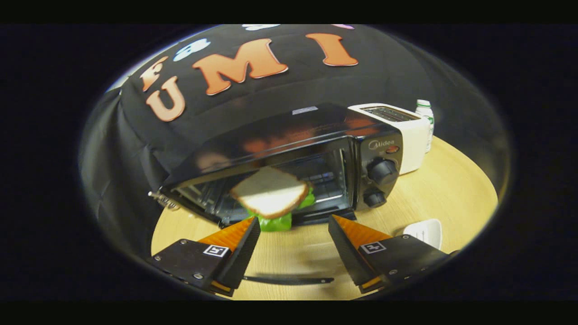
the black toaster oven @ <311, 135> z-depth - 0.167 m
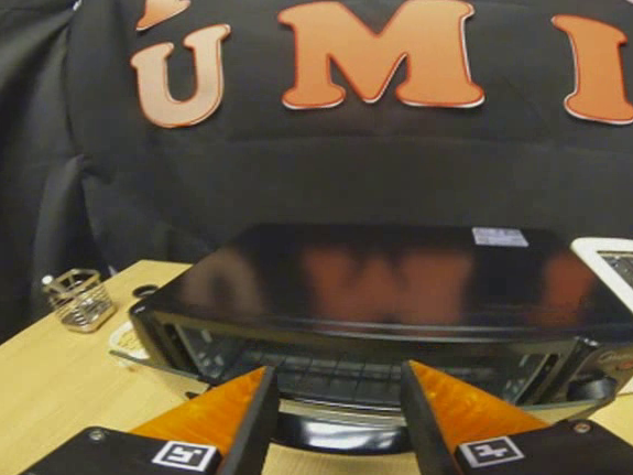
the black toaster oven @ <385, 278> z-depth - 0.285 m
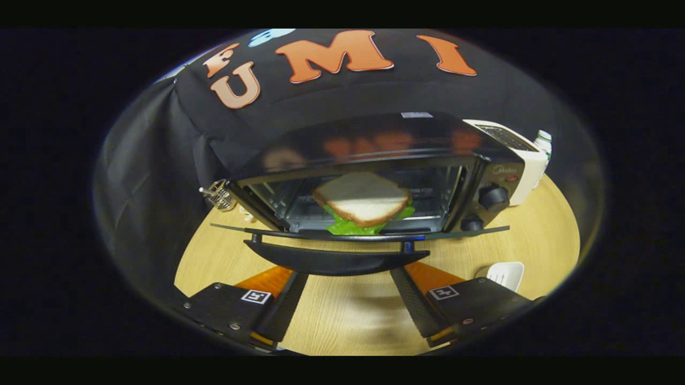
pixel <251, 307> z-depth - 0.062 m
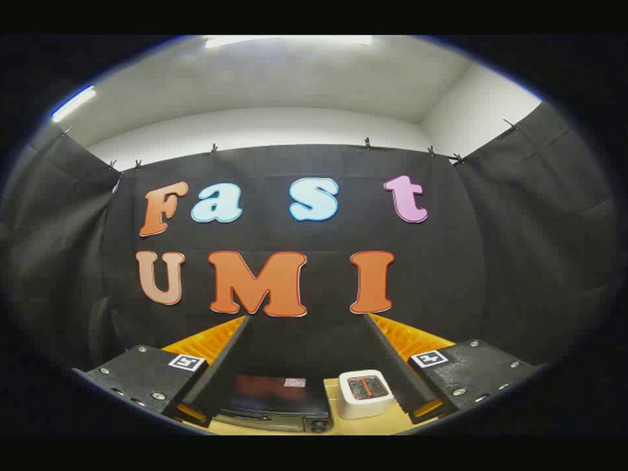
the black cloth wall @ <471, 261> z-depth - 0.721 m
